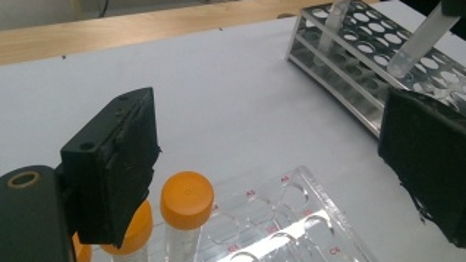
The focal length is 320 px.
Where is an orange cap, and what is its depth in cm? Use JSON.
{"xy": [186, 196], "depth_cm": 12.2}
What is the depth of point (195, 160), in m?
0.28
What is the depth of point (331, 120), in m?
0.34
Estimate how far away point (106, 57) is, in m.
0.36
